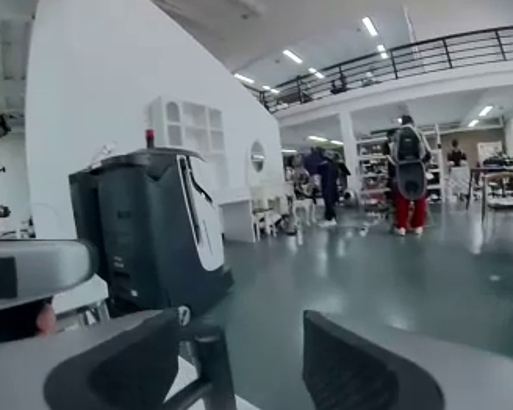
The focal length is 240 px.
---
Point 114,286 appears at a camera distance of 123 cm.
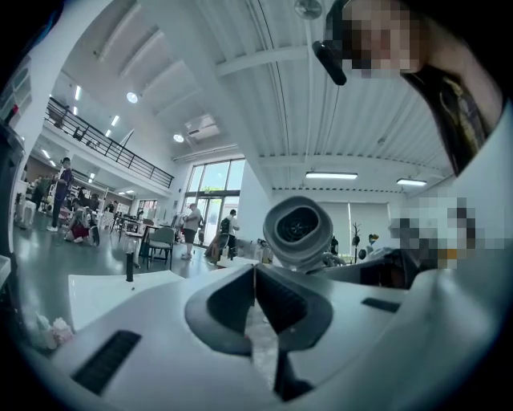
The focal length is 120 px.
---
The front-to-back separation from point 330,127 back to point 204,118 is 241 cm.
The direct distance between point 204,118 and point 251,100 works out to 379 cm.
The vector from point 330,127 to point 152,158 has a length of 699 cm.
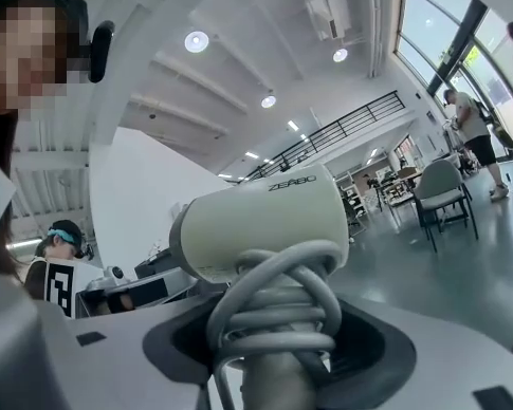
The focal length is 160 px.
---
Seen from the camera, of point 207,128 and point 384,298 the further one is point 207,128.
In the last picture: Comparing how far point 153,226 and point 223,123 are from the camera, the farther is point 223,123.
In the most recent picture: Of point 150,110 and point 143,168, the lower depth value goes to point 143,168.
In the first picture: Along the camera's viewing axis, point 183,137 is 253 cm out.
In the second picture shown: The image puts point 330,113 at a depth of 125 cm.
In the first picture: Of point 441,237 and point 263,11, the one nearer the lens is point 441,237.
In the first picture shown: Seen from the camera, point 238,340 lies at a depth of 110 cm.
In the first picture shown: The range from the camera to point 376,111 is 508 cm.
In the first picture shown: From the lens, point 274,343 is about 106 cm away.
